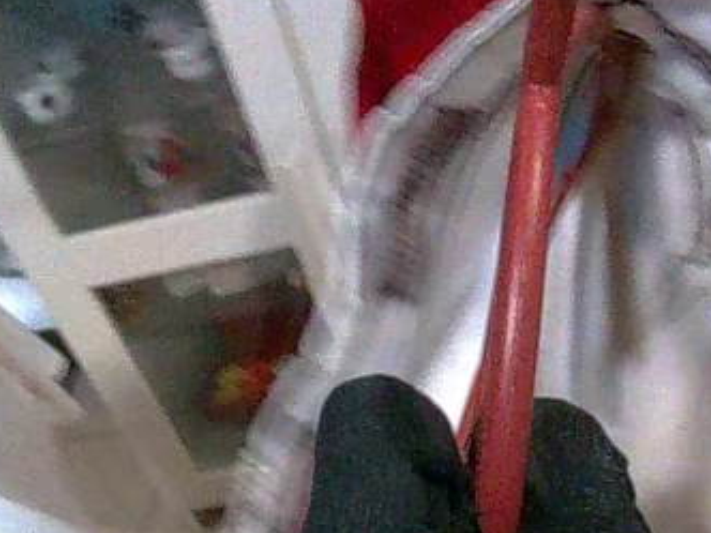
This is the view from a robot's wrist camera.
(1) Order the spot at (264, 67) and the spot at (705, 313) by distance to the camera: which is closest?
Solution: the spot at (705, 313)
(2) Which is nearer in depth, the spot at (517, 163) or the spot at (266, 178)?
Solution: the spot at (517, 163)
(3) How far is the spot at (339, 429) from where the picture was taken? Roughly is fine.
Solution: about 3 inches
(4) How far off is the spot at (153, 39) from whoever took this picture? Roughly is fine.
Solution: about 34 inches
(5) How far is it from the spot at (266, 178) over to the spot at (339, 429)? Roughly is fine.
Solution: about 33 inches
